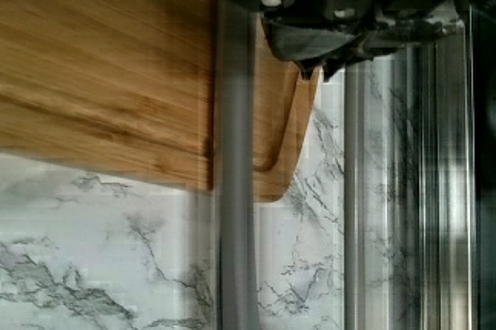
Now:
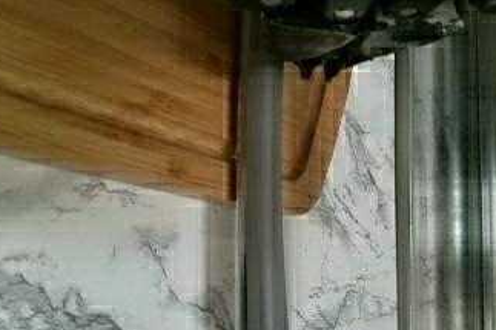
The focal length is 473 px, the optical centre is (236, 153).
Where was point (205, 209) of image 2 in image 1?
[187, 198]
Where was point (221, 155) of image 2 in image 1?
[202, 151]
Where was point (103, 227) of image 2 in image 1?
[97, 215]
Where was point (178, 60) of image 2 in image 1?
[162, 69]
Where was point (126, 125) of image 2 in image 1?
[117, 127]
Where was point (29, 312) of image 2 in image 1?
[35, 287]
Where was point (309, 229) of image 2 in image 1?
[282, 214]
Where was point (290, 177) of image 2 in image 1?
[263, 169]
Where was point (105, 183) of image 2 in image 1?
[99, 177]
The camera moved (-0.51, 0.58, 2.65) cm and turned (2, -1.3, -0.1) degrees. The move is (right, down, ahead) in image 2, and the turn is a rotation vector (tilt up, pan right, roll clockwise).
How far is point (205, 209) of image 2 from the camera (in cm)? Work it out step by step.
In image 1: (187, 198)
Lens distortion: small
Without the rotation = (187, 198) rotated by (-2, 1.3, 0.1) degrees = (198, 215)
Parallax in x = 198 - 205 = -7 px, too small to triangulate
Depth by eye ≈ 20.2 cm
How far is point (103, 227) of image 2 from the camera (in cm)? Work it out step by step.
In image 1: (97, 215)
Lens distortion: small
Without the rotation = (97, 215) rotated by (-2, 1.3, 0.1) degrees = (108, 231)
Parallax in x = 108 - 103 = 5 px, too small to triangulate
Depth by eye ≈ 17.3 cm
